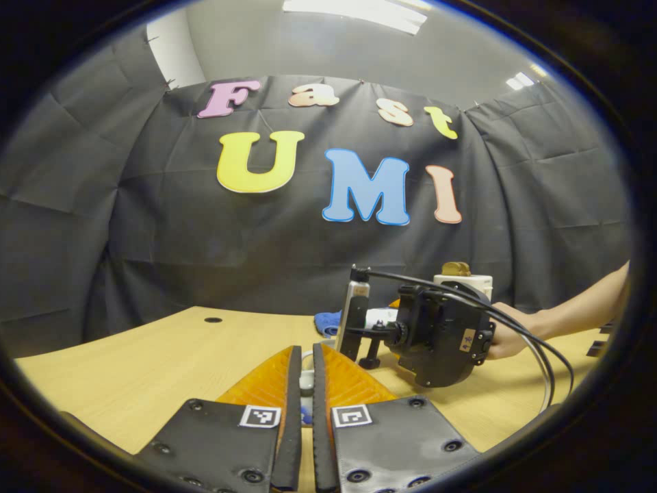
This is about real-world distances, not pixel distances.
From point column 473, row 180 to point column 243, row 287 it is 1.241 m.
Taking point column 252, row 395 as the reference, point column 352, row 155 is farther away by 0.759 m.
Measured from the camera, the farther of point column 243, row 287 and point column 488, row 213 is point column 488, row 213.
Out of point column 473, row 180 and point column 142, row 296, closest to the camera is point column 142, row 296.
Point column 435, row 183 has a depth from the camera of 0.891 m.
